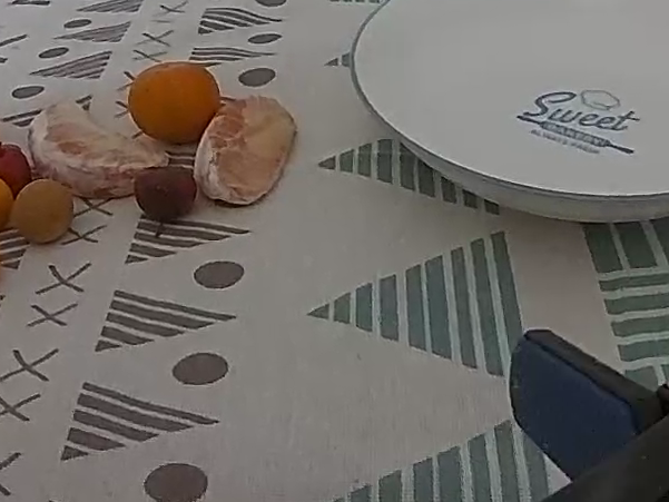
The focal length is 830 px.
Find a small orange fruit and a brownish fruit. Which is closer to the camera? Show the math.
Small orange fruit: pixel (176, 100), depth ≈ 37.1 cm
Brownish fruit: pixel (164, 190), depth ≈ 33.3 cm
Compare the depths: 33.3 < 37.1
Closer to the camera: brownish fruit
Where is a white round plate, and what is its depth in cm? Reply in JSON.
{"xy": [560, 86], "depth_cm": 36.8}
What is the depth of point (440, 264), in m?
0.292
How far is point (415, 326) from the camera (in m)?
0.270
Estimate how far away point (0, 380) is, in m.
0.274
